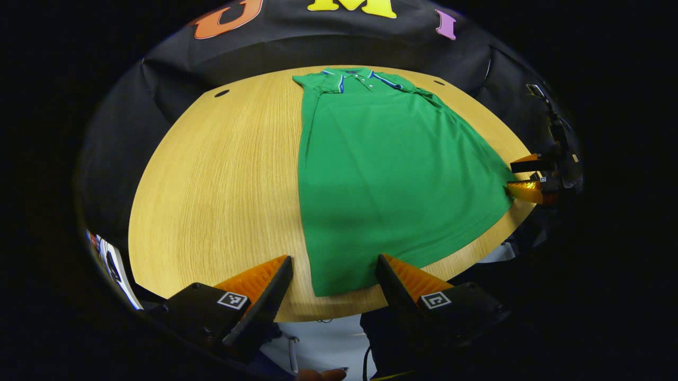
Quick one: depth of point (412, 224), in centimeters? Point (412, 224) sits about 14.6 cm away.
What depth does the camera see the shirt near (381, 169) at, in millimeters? I'd say 178 mm.
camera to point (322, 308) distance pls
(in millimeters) Its depth is about 112 mm.
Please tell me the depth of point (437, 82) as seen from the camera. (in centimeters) Somewhere near 44.9 cm.
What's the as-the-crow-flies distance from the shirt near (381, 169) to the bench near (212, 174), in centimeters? roughly 21.2 cm
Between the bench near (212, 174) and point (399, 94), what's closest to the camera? The bench near (212, 174) sits closer.
